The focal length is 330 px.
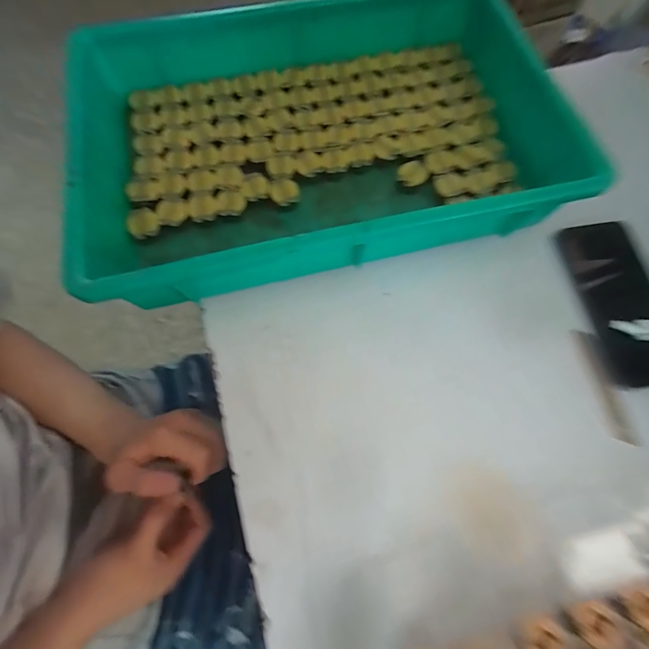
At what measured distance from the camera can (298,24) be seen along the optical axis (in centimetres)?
33.3

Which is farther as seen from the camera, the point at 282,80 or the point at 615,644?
the point at 282,80

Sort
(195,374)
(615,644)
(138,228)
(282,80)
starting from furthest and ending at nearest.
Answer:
(195,374) > (282,80) > (138,228) > (615,644)

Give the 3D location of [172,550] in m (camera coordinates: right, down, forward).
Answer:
(-0.141, 0.210, 0.324)

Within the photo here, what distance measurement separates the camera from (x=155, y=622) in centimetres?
35.1

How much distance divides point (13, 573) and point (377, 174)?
465 millimetres

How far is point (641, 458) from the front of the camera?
26.5cm

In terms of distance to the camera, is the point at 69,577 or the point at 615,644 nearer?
the point at 615,644

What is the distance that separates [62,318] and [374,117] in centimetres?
118.7

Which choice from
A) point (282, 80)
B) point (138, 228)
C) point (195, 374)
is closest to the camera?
point (138, 228)

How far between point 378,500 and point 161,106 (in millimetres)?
444

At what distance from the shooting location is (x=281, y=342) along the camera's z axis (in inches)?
11.90

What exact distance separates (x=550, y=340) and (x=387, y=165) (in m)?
0.230

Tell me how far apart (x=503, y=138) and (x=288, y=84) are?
23.9 centimetres

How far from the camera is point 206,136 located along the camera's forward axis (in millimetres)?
343

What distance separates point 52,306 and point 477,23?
4.393 feet

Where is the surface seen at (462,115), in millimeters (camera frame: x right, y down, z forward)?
(147, -224, 343)

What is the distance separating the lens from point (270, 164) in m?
0.330

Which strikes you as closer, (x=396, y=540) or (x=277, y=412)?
(x=396, y=540)

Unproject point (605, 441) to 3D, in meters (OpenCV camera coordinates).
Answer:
(0.232, 0.096, 0.275)

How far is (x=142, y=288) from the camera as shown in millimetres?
234

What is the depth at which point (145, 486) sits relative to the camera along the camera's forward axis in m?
0.276

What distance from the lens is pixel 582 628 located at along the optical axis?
0.722ft
